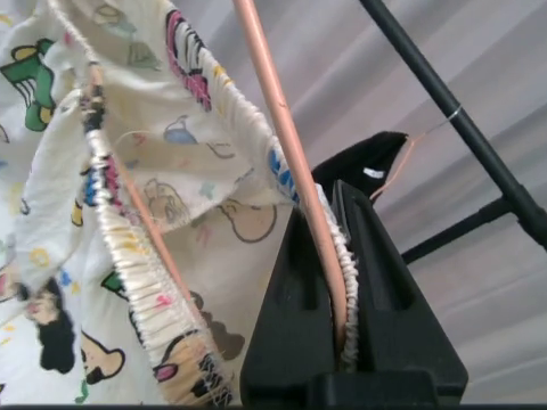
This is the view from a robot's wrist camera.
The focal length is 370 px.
(1) Please compute the straight-line distance between the surface at 491,311 and the surface at 358,75. Give it in inches. No need to be exact.
Solution: Between the surface at 491,311 and the surface at 358,75, the distance is 33 in.
(2) Identify whichever of the surface at 405,80 and the surface at 484,76 lies farther from the camera.
Solution: Between the surface at 484,76 and the surface at 405,80, the one that lies farther from the camera is the surface at 405,80.
(3) If I'm looking through this camera, how far away is the surface at 497,382, in inches? No need to be exact.
Solution: Relative to the camera, the surface at 497,382 sits at a depth of 43 in.
